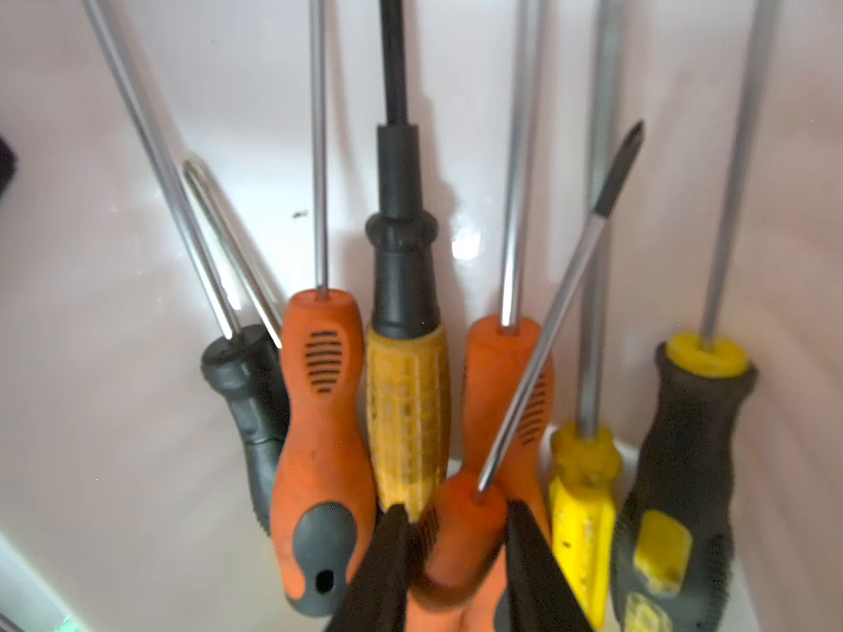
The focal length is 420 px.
Gripper yanks the long-shafted screwdriver at pixel (671, 552) sideways, camera view: which way does it go, left or right?
left
Suppose a light puff of air blows the long-shafted screwdriver at pixel (671, 552) slightly toward the camera's left. Do the long-shafted screwdriver at pixel (671, 552) and the big orange screwdriver at pixel (462, 524) end up further apart or closer together?
closer together
If the hand sits mid-frame, which side of it, right or left, has more room to spare because of the yellow-handled screwdriver at pixel (579, 521)?
left
